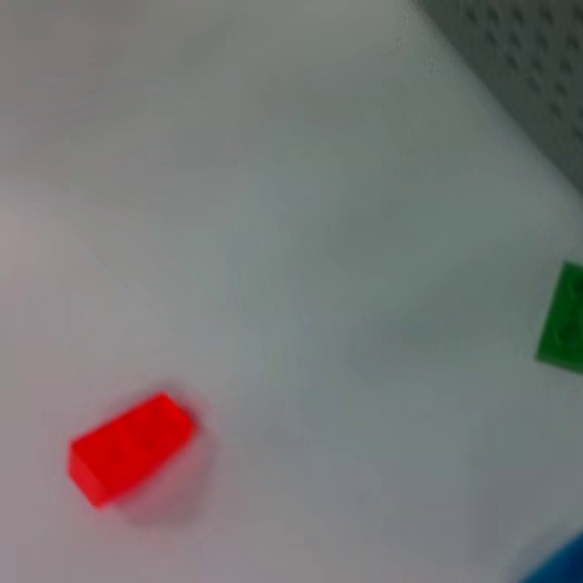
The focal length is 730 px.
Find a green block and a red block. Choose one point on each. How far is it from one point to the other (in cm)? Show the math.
Green block: pixel (579, 304), depth ≈ 22.8 cm
Red block: pixel (115, 456), depth ≈ 21.3 cm
Offset in the image plane ≈ 14.4 cm
Depth offset = 22.8 - 21.3 = 1.5 cm
Total distance = sqrt(offset in the image plane^2 + depth offset^2) = sqrt(14.4^2 + 1.5^2) = 14.5 cm
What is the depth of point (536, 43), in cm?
19.9
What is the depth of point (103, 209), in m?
0.26
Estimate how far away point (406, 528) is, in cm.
21.7
